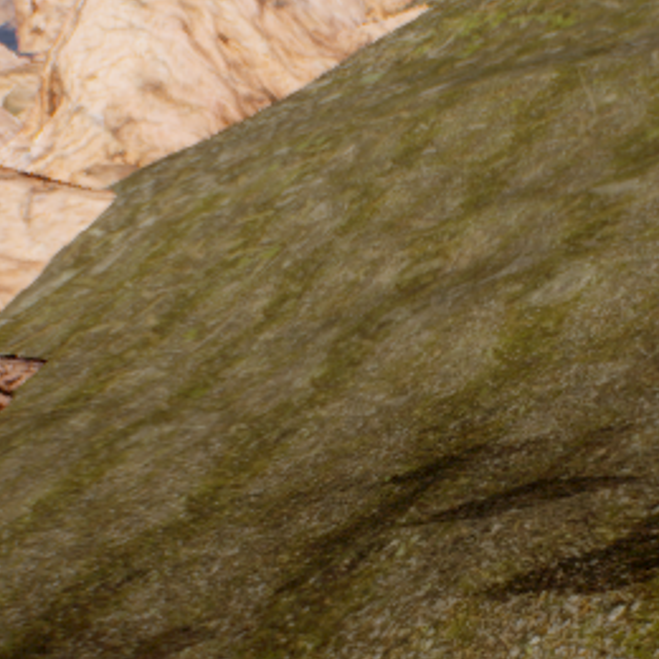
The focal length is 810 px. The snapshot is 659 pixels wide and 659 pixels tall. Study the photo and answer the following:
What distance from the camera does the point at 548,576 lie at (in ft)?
16.3

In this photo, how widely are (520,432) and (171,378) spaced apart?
8.84 m

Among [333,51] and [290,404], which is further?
[333,51]

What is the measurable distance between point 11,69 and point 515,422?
181ft

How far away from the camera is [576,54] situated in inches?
915

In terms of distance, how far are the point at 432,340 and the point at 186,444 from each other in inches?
153

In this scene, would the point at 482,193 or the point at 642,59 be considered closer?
the point at 482,193

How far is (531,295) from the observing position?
37.4 ft

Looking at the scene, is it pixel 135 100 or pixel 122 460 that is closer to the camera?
pixel 122 460

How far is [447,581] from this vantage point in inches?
211

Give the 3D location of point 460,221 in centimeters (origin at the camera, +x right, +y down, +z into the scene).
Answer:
(255, -195, 1588)

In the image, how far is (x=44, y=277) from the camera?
83.6 feet

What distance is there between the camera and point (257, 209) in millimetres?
22150

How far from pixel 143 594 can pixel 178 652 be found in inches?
64.8

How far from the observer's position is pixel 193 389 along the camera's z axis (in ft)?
48.2

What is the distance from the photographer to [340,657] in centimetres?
535

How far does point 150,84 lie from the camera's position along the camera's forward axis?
1319 inches

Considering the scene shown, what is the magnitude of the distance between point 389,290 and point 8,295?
14113 millimetres

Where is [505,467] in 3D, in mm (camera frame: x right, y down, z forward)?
(1640, 1287, 7314)

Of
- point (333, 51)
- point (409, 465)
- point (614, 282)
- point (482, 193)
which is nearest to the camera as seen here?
point (409, 465)

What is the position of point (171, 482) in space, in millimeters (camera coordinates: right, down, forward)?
(-2046, 2105, 11144)

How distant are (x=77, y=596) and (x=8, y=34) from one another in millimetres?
93358

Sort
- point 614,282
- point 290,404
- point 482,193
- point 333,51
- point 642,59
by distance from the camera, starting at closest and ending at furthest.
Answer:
1. point 614,282
2. point 290,404
3. point 482,193
4. point 642,59
5. point 333,51
